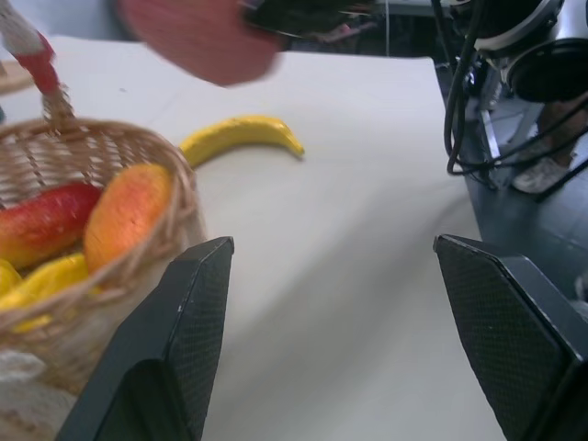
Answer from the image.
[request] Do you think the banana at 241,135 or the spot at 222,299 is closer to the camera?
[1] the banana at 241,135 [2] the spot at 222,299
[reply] 2
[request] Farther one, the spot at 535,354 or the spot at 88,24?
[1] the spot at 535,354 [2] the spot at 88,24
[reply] 2
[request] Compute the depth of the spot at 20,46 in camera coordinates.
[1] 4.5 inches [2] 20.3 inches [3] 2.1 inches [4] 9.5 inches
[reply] 4
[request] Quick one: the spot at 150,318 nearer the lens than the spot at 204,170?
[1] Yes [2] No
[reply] 1
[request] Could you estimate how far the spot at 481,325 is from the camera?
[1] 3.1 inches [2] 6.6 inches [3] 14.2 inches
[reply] 1
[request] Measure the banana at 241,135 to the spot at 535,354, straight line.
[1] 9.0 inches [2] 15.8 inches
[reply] 2
